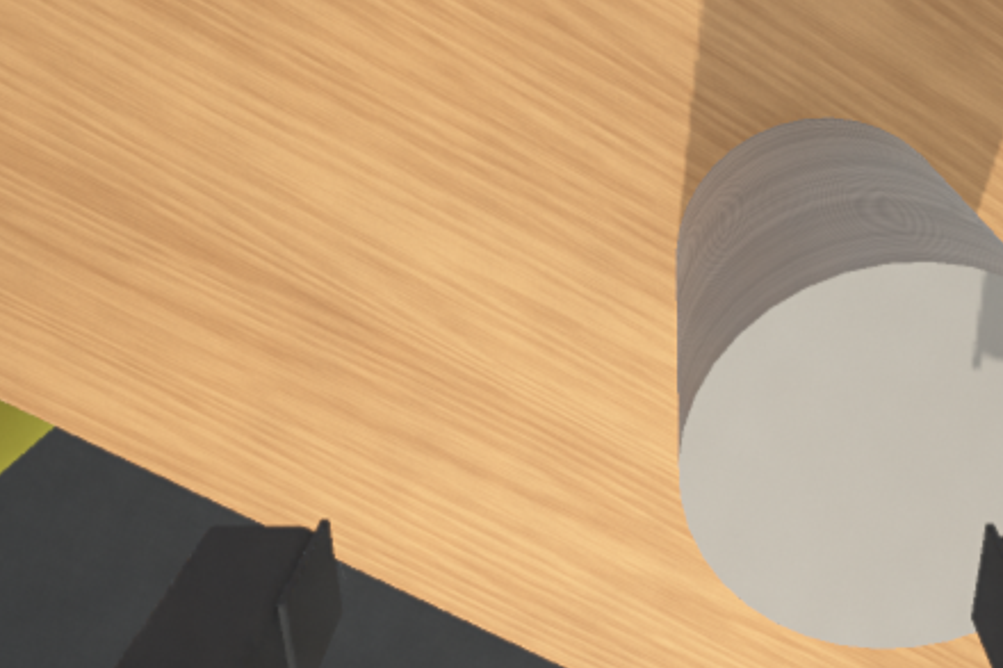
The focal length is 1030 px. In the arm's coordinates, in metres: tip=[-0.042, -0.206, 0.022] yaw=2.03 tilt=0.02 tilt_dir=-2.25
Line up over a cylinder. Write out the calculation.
Cylinder: pixel (871, 388)
Where the gripper would land: (663, 255)
Offset right in the image ≈ 0.028 m
Offset up in the image ≈ 0.013 m (measured parallel to the ground, though from here the point appears below the landing spot)
Image right, in the arm's axes = (cos(yaw), sin(yaw)) = (cos(2.03), sin(2.03)) = (-0.443, 0.896)
Image up, in the arm's axes = (-sin(yaw), cos(yaw)) = (-0.896, -0.443)
Move = offset right · image right + offset up · image up = 0.028 · (-0.443, 0.896) + 0.013 · (-0.896, -0.443) = (-0.024, 0.019) m
New position = tip + move = (-0.042, -0.206) + (-0.024, 0.019) = (-0.066, -0.187) m
Distance to move = √((-0.024)² + 0.019²) = 0.031 m
Lined up already (within 0.02 m)? 0.031 ≥ 0.02, so no
